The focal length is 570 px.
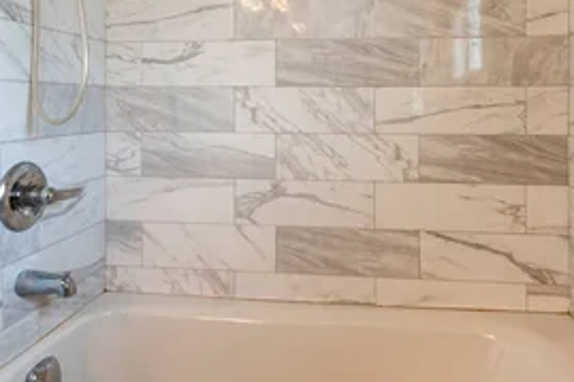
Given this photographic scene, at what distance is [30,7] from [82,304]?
0.86 meters

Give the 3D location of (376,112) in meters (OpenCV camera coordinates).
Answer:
(0.26, -0.24, 1.66)

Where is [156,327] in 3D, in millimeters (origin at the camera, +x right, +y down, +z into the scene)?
(-375, 376, 1710)

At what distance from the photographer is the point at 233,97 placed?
5.61ft

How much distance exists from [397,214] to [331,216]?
19 centimetres

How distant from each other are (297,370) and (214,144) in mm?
684

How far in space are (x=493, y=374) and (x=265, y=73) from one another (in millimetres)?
1016

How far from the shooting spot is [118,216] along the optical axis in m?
1.82

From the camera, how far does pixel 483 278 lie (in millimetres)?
1708

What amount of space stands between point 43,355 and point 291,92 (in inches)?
36.9

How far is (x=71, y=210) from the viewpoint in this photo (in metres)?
1.61

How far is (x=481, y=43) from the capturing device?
5.24 feet

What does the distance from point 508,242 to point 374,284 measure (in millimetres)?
401

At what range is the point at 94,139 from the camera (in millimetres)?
1715

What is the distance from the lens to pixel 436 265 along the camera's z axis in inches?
67.5

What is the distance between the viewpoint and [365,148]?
1.68m

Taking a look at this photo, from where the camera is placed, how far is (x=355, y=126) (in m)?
1.68

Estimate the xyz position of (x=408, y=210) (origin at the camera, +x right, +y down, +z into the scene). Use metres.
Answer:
(0.35, 0.04, 1.70)
